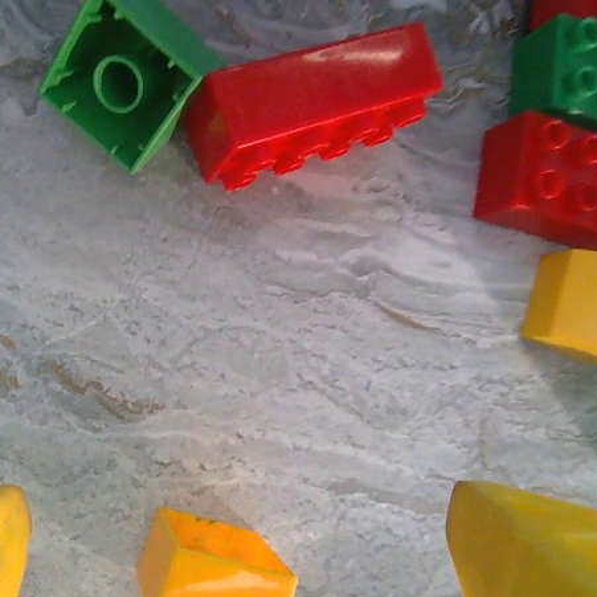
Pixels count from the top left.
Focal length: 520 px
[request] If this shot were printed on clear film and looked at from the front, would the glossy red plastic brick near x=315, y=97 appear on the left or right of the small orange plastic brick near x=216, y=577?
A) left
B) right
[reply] B
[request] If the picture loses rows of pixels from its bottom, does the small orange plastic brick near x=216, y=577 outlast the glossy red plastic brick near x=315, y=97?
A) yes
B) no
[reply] B
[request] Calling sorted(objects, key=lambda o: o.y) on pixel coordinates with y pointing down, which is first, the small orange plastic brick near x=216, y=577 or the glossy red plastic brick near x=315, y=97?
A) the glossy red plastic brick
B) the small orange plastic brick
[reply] A
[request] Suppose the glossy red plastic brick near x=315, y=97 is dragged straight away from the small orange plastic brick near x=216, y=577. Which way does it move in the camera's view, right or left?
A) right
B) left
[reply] A
